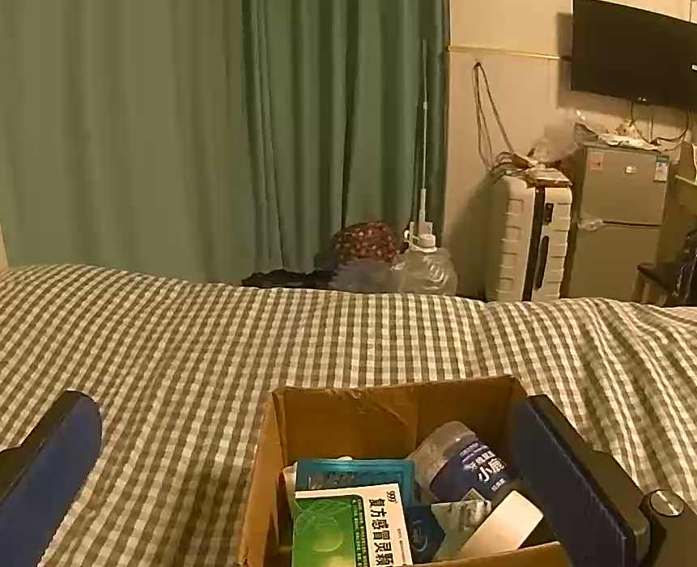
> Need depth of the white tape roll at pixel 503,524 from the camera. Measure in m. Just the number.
0.289
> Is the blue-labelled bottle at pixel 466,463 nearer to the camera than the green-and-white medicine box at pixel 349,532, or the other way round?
green-and-white medicine box
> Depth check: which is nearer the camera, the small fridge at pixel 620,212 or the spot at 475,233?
small fridge at pixel 620,212
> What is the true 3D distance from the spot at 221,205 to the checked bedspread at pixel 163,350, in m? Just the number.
1.458
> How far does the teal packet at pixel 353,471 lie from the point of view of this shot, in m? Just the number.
0.372
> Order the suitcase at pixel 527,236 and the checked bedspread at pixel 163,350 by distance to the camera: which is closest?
checked bedspread
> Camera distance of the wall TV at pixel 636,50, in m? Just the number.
1.810
